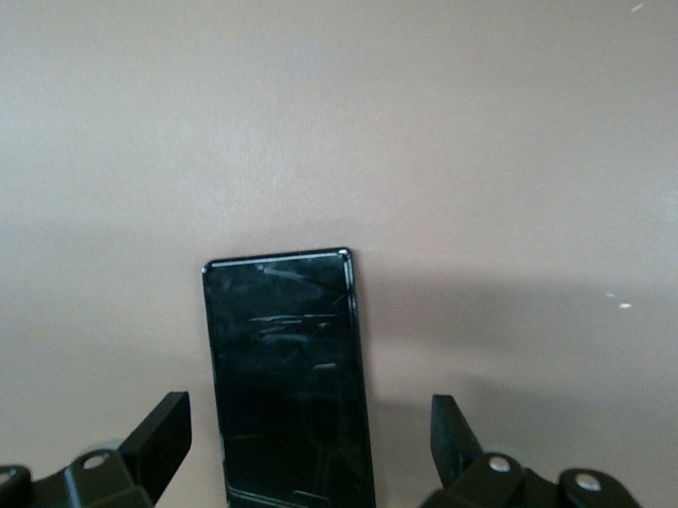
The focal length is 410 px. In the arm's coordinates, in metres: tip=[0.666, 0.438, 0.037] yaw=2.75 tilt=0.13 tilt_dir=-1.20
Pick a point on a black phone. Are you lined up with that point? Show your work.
Black phone: pixel (281, 309)
Spot straight below the gripper: (323, 381)
Gap right in the image ≈ -0.020 m
Gap up in the image ≈ 0.034 m
Image right, in the arm's axes = (cos(yaw), sin(yaw)) = (cos(2.75), sin(2.75)) = (-0.924, 0.382)
Image up, in the arm's axes = (-sin(yaw), cos(yaw)) = (-0.382, -0.924)
Move = gap right × image right + gap up × image up = -0.020 × (-0.924, 0.382) + 0.034 × (-0.382, -0.924) = (0.005, -0.039) m
Target = tip + move = (0.666, 0.438) + (0.005, -0.039) = (0.671, 0.399) m
Length of the move = √(0.005² + (-0.039)²) = 0.039 m
Lined up (within 0.02 m)? 0.039 ≥ 0.02, so no
